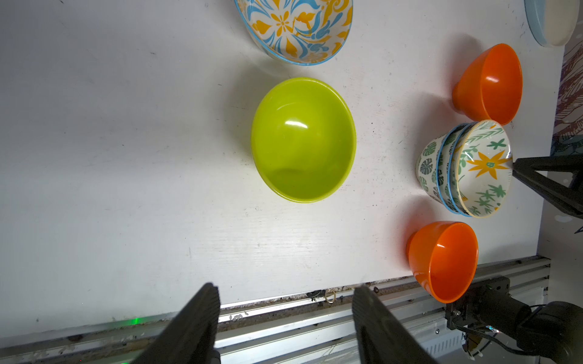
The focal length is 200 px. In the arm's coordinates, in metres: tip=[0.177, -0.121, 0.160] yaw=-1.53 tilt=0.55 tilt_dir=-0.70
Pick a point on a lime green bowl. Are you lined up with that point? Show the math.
Lime green bowl: pixel (302, 138)
Going straight down, the gripper lands at: (238, 216)
Gap right in the image ≈ 0.074 m
Gap up in the image ≈ 0.084 m
Image right, in the arm's axes = (cos(yaw), sin(yaw)) = (cos(-1.53), sin(-1.53)) = (0.041, -0.999)
Image up, in the arm's axes = (-sin(yaw), cos(yaw)) = (0.999, 0.041)
Move = gap right × image right + gap up × image up = 0.074 × (0.041, -0.999) + 0.084 × (0.999, 0.041) = (0.087, -0.070) m
New position = tip + move = (0.177, -0.121) + (0.087, -0.070) = (0.264, -0.191) m
Distance to move = √(0.087² + (-0.070)²) = 0.112 m
Lined up (within 0.02 m)? 0.112 ≥ 0.02, so no
